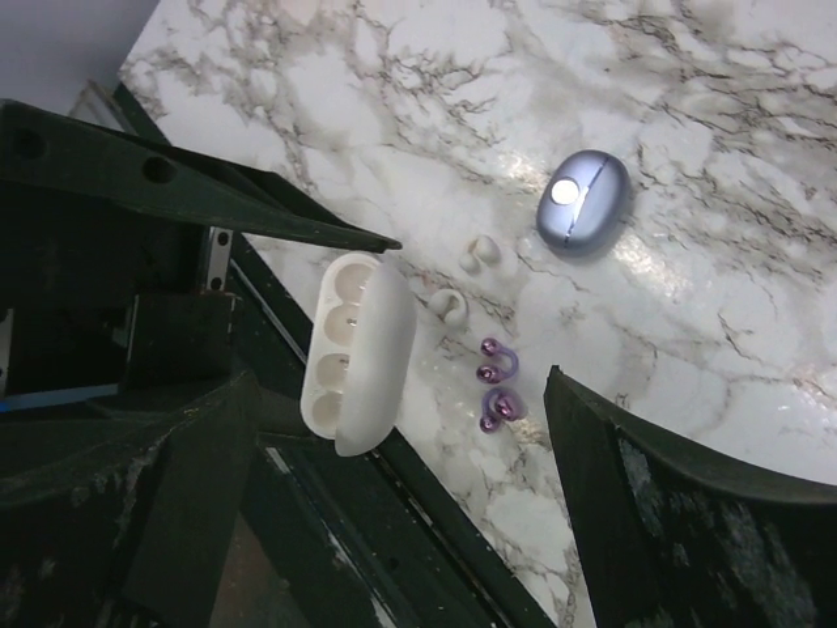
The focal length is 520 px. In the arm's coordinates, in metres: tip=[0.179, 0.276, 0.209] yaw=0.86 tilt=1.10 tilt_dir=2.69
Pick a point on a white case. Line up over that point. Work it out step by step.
White case: pixel (364, 321)
Going straight down, the gripper lands at: (553, 391)
Error right in the picture: about -0.017 m
Error up in the picture: about 0.020 m
Picture right, in the arm's axes = (cos(yaw), sin(yaw)) = (cos(0.86), sin(0.86)) = (0.652, 0.758)
Picture up, in the arm's axes = (-sin(yaw), cos(yaw)) = (-0.758, 0.652)
Move = error right * picture right + error up * picture up = -0.017 * (0.652, 0.758) + 0.020 * (-0.758, 0.652) = (-0.026, 0.000) m
New position = tip + move = (0.179, 0.276) + (-0.026, 0.000) = (0.153, 0.276) m
Distance to move = sqrt((-0.026)^2 + 0.000^2) = 0.026 m
Lined up already (within 0.02 m)? 0.026 >= 0.02, so no
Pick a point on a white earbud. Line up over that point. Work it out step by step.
White earbud: pixel (446, 304)
Going straight down, the gripper lands at: (553, 391)
Error right in the picture: about -0.070 m
Error up in the picture: about 0.061 m
Picture right, in the arm's axes = (cos(yaw), sin(yaw)) = (cos(0.86), sin(0.86)) = (0.652, 0.758)
Picture up, in the arm's axes = (-sin(yaw), cos(yaw)) = (-0.758, 0.652)
Move = error right * picture right + error up * picture up = -0.070 * (0.652, 0.758) + 0.061 * (-0.758, 0.652) = (-0.092, -0.013) m
New position = tip + move = (0.179, 0.276) + (-0.092, -0.013) = (0.087, 0.263) m
Distance to move = sqrt((-0.092)^2 + (-0.013)^2) = 0.093 m
Lined up already (within 0.02 m)? 0.093 >= 0.02, so no
